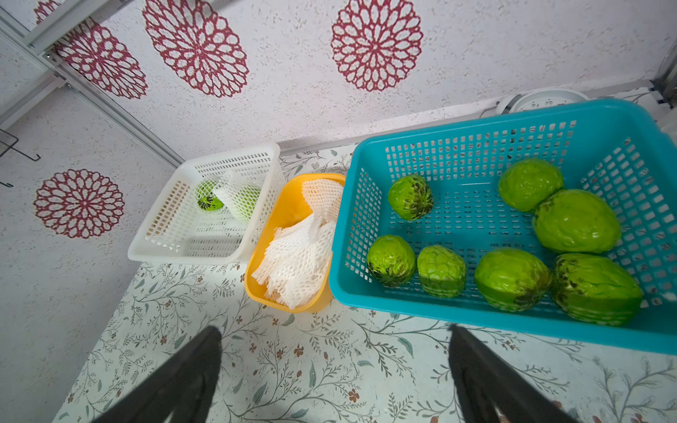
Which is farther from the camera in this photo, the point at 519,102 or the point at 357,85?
the point at 357,85

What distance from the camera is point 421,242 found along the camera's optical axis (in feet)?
1.290

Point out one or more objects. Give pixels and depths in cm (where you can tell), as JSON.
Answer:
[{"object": "white basket", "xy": [161, 252]}, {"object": "yellow tub", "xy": [289, 205], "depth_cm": 51.0}, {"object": "teal basket", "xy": [476, 322], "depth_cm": 19.5}]

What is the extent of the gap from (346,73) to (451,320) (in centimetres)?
47.5

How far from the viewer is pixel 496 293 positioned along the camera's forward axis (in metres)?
0.255

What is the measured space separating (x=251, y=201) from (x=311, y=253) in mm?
209

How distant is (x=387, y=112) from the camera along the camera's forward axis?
0.565 meters

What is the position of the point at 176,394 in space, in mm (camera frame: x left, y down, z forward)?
(48, 52, 71)

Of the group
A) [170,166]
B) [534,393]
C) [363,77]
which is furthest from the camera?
[170,166]

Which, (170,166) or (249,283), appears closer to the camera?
(249,283)

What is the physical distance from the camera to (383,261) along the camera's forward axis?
1.084ft

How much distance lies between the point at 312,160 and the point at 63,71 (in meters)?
0.648

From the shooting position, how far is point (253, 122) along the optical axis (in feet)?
2.147

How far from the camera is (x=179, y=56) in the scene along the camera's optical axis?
0.530 m

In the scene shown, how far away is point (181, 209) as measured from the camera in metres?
0.636

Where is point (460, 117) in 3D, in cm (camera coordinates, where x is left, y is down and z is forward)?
(-27.6, -18.4, 52.3)

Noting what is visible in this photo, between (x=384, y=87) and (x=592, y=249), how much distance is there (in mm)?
427

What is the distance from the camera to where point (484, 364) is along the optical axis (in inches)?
2.93
